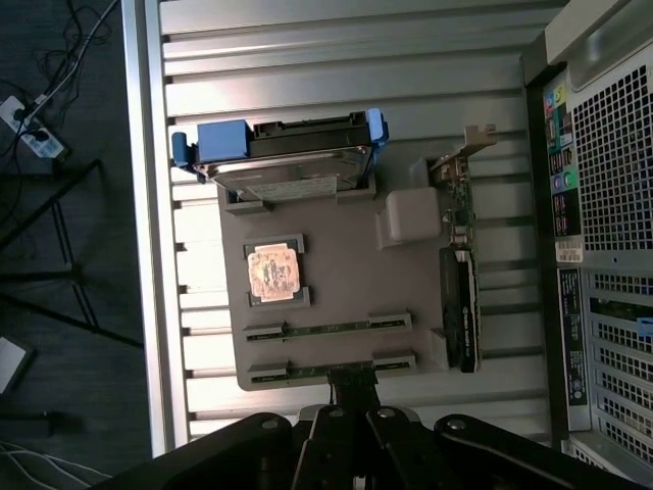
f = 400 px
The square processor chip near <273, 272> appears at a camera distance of 0.351 meters.
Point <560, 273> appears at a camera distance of 0.347 meters.
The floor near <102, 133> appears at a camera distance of 1.222 meters.
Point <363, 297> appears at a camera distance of 0.361 meters.
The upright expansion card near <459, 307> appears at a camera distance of 0.290 meters.
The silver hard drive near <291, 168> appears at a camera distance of 0.234 meters.
